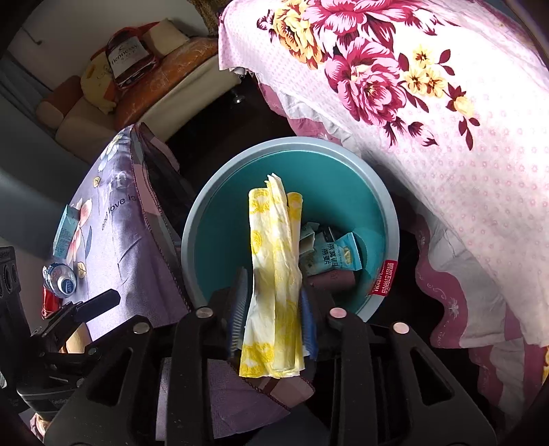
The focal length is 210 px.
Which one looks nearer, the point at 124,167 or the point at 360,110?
the point at 360,110

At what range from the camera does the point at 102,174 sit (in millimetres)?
328

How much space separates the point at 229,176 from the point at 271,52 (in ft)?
0.846

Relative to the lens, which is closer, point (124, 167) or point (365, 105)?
point (365, 105)

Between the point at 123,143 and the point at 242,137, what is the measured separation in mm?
676

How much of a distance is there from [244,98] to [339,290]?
1.121 m

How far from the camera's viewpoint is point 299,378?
0.641ft

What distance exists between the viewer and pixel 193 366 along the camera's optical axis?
0.154ft

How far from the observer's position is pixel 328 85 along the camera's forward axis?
0.243m

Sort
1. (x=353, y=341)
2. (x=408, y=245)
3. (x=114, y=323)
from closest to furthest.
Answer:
(x=353, y=341)
(x=114, y=323)
(x=408, y=245)

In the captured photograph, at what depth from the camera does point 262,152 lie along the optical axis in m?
0.249

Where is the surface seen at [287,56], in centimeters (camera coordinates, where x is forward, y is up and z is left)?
(27.4, 27.6, -2.6)

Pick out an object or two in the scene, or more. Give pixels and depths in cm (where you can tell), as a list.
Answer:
- cream sofa (192,82): 77.3 cm
- water bottle (60,279)
- teal bin (347,178): 22.5 cm
- small blue carton (65,232)

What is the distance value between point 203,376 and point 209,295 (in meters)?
0.194

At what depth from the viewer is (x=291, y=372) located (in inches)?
3.39

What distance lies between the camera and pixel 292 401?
174 mm

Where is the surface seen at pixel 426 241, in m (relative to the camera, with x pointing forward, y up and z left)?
(0.296, -0.035, -0.272)

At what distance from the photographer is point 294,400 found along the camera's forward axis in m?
0.177
